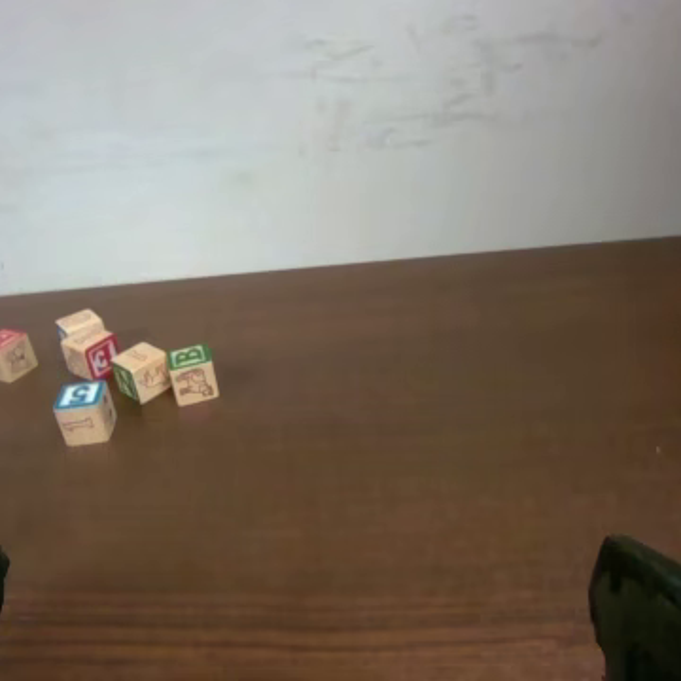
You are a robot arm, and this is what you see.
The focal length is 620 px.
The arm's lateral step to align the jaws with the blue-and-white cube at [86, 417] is fourteen centimetres left.
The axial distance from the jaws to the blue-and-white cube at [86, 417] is twenty-seven centimetres.
